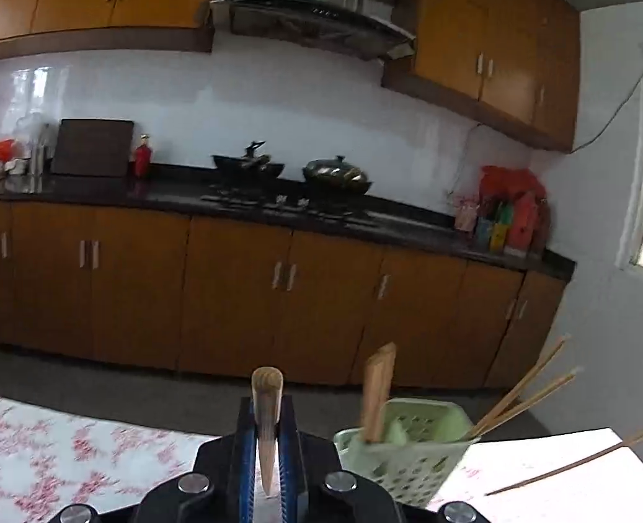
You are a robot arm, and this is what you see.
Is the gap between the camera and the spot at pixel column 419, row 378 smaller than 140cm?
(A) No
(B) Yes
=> (A) No
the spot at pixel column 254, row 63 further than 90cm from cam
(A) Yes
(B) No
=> (A) Yes
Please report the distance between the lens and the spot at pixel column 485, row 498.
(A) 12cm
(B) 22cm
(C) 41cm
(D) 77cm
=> (C) 41cm
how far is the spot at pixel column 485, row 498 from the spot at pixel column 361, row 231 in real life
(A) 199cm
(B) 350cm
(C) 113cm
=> (C) 113cm
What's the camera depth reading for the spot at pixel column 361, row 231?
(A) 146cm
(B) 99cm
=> (A) 146cm
